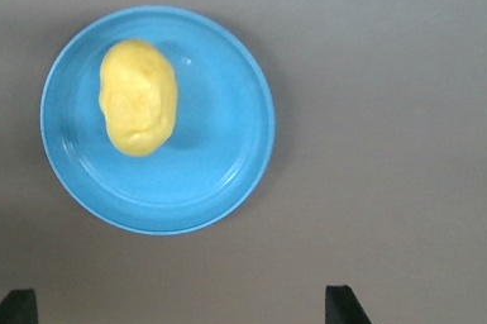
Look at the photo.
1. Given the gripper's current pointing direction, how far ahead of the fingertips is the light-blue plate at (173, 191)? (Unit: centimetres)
27.7
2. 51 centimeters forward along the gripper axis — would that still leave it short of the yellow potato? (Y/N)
N
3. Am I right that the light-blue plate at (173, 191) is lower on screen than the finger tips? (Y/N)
N
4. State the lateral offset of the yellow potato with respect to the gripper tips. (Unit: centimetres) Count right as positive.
-4.6
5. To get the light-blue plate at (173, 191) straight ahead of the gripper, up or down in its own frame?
down
